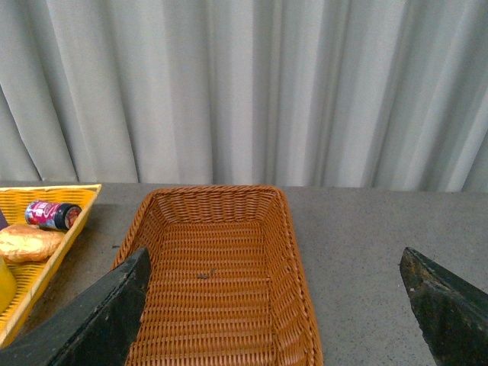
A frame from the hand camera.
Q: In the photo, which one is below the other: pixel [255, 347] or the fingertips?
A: Pixel [255, 347] appears below the fingertips in the photo.
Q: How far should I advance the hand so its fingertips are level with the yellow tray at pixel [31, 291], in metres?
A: Looks like 0.182 m.
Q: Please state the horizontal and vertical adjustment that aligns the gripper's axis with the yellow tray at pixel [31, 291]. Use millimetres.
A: You'd move 274 mm left and 231 mm down.
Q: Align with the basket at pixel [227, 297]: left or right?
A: Left!
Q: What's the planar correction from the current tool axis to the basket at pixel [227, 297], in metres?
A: The gripper should go 0.032 m left and 0.267 m down.
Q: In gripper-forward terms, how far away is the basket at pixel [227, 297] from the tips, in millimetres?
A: Something like 205 mm.
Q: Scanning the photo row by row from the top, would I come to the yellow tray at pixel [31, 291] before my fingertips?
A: No.
